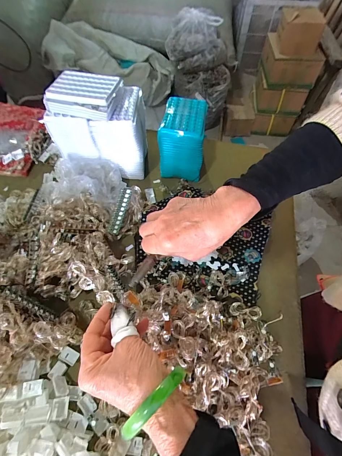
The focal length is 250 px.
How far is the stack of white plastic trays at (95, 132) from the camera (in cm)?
54.3
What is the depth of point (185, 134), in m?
0.529
